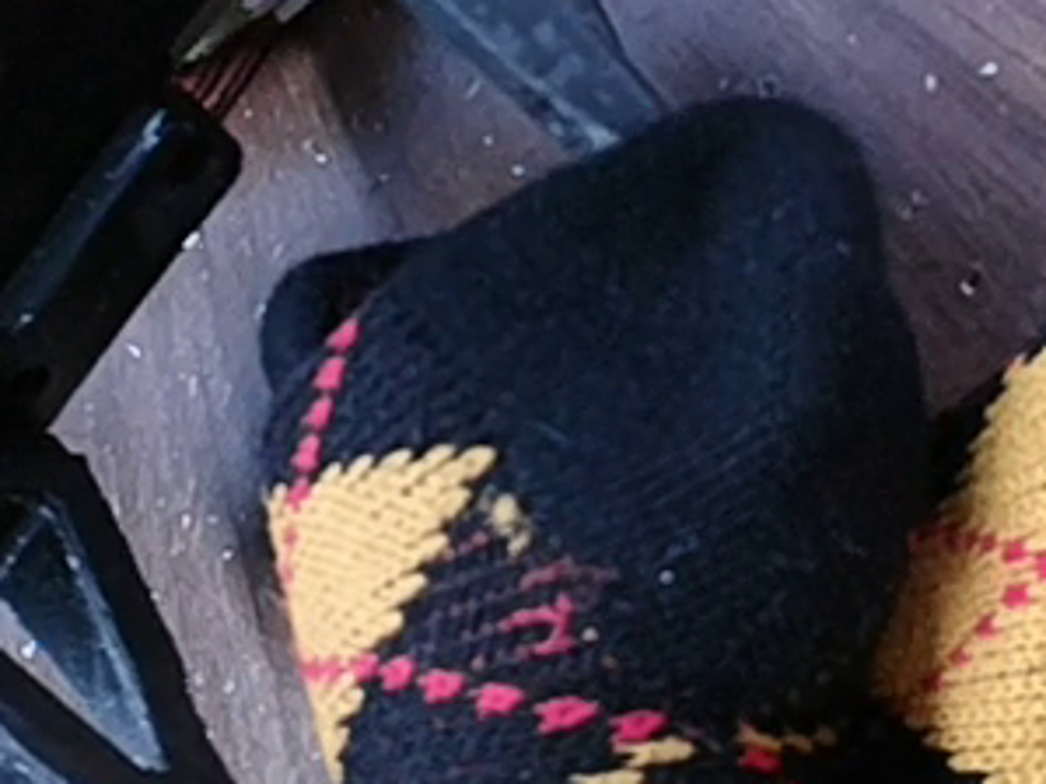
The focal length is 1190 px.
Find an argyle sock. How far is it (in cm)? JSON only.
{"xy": [603, 481], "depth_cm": 7.9}
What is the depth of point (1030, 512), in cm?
8.1
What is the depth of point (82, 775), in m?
0.104
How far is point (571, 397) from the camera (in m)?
0.084
